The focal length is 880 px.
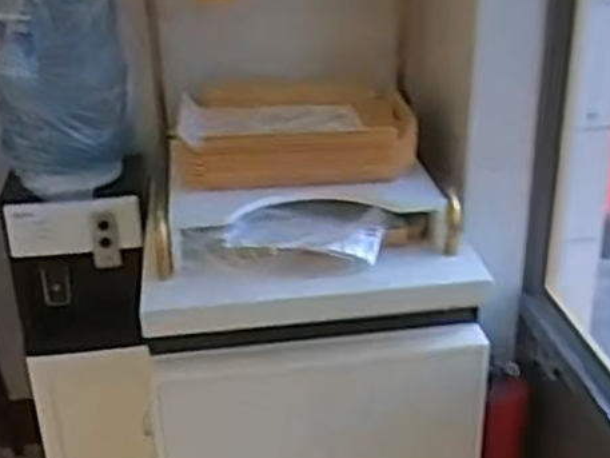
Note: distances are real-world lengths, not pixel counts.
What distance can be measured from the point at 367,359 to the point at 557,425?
1.431ft

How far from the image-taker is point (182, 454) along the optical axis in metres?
1.578

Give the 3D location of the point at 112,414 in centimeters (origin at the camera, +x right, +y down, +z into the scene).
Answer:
(-39.3, 38.1, 182.8)

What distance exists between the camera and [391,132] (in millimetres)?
1545

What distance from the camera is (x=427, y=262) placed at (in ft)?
5.023

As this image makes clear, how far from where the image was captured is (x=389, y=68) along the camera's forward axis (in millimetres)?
1878

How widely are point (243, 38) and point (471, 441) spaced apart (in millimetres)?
903

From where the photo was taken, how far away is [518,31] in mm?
1518

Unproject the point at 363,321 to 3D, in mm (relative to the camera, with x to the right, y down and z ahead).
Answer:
(103, 162, 1538)

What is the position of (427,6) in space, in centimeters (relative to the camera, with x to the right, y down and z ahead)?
(24.4, -44.3, 174.8)

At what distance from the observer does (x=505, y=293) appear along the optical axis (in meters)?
1.699

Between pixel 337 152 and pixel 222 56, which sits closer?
pixel 337 152

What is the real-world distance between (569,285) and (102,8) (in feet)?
3.306

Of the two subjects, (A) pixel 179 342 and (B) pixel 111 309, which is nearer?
(A) pixel 179 342

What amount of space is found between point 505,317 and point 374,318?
0.324 metres

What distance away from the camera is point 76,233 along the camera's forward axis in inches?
66.60

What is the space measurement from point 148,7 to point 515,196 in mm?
797

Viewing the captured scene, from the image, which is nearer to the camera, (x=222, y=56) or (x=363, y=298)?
(x=363, y=298)

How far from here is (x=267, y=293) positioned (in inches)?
59.39

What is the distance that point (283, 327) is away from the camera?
1.536 meters

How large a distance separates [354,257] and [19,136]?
0.641 metres
